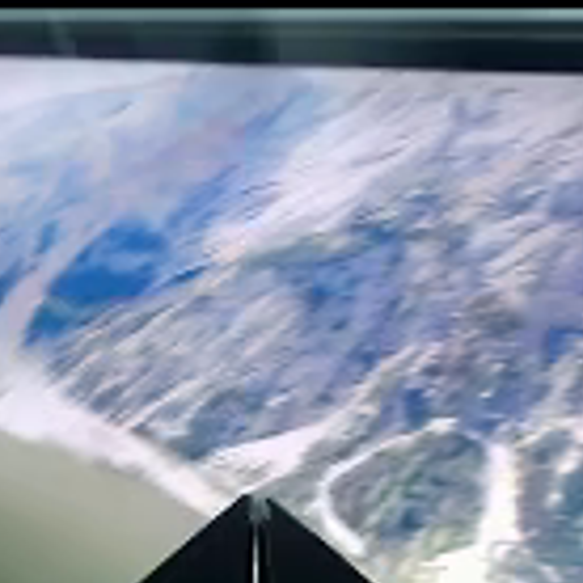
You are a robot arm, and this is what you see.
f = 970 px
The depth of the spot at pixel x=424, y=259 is 15.6 in.
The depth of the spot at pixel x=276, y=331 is 14.9 in.
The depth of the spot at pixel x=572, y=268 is 14.7 in.
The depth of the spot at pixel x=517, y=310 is 14.2 in.
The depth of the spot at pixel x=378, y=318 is 14.7 in.
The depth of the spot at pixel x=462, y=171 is 17.2 in.
